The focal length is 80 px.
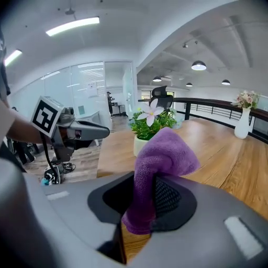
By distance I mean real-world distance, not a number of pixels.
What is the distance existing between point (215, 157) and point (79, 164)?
1.829m

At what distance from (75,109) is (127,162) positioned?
2912mm

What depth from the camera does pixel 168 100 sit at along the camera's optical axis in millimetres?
968

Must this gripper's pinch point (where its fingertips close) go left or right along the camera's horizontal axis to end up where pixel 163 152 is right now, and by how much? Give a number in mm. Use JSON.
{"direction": "right", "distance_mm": 30}

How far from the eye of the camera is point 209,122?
548 mm

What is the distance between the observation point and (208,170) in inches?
6.74

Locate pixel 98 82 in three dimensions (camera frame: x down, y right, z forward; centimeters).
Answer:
(-162.9, -116.7, 219.2)

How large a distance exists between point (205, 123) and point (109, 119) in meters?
2.660

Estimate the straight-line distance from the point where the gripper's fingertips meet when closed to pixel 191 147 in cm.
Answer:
31.1

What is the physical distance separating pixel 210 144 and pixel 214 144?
1.18 inches

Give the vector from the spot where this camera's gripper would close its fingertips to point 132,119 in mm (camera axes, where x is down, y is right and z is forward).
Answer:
(-100, -13, 157)

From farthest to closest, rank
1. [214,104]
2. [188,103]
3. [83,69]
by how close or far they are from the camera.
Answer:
[83,69], [188,103], [214,104]

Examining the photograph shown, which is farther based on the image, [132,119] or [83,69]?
[83,69]

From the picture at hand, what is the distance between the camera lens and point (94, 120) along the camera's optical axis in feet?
8.391

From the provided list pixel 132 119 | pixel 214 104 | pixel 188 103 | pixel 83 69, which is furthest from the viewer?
pixel 83 69

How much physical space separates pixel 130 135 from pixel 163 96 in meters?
0.915

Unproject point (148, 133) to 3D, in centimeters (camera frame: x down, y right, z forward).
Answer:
(-0.1, 4.5, 24.5)

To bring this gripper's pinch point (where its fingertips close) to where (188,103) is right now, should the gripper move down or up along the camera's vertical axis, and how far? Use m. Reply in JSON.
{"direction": "up", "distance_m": 0.493}

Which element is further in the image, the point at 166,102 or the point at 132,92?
the point at 132,92

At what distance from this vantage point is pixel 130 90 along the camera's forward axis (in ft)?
9.181

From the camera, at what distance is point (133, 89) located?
2.578 m

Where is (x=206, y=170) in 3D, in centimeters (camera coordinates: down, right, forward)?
(11.8, 22.3, 17.5)

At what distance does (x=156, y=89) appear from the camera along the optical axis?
1136mm

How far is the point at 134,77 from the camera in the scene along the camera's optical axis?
2.418 m

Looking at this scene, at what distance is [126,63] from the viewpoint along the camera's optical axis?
2238 mm

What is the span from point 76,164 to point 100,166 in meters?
1.540

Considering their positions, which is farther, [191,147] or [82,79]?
[82,79]
